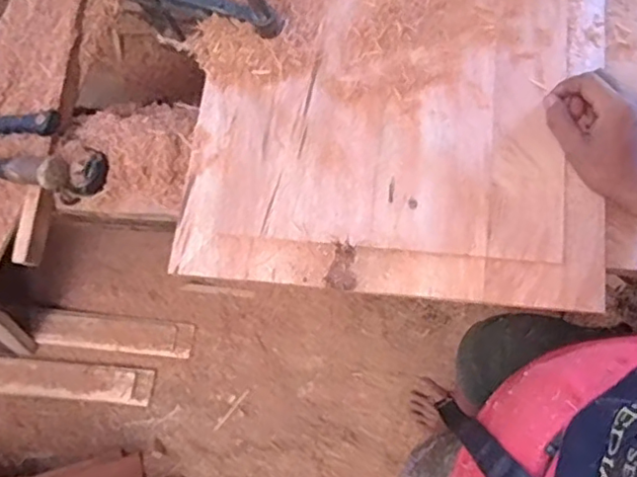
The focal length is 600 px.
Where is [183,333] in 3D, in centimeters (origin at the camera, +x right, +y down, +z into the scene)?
(-32.0, 22.7, 154.0)

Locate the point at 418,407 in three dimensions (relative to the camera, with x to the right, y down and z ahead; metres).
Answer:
(0.242, 0.401, 1.439)

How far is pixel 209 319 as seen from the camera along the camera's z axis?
5.081ft

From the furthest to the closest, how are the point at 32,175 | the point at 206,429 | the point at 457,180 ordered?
the point at 206,429
the point at 32,175
the point at 457,180

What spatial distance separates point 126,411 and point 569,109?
4.215 feet

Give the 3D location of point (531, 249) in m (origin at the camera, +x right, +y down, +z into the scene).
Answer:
(0.196, 0.010, 0.530)

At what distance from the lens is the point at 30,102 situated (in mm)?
873

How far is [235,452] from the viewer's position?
145.0 centimetres

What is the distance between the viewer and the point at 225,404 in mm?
1481

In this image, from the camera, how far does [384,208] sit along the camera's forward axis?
55.6 centimetres

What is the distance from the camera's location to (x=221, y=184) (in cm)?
59.0

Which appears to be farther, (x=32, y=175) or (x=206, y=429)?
(x=206, y=429)

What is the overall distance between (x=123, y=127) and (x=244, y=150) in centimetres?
32.3

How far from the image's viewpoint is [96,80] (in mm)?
1323

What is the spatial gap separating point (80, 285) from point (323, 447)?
70.6 centimetres

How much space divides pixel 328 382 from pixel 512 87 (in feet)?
3.508

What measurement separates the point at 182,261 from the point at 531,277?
324 mm

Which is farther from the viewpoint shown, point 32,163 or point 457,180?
point 32,163

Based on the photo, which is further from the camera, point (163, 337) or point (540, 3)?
point (163, 337)

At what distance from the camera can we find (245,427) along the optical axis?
1.464 m

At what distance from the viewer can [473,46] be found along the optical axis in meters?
0.577

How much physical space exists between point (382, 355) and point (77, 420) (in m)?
0.723

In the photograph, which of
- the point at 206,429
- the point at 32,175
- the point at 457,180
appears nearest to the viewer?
the point at 457,180
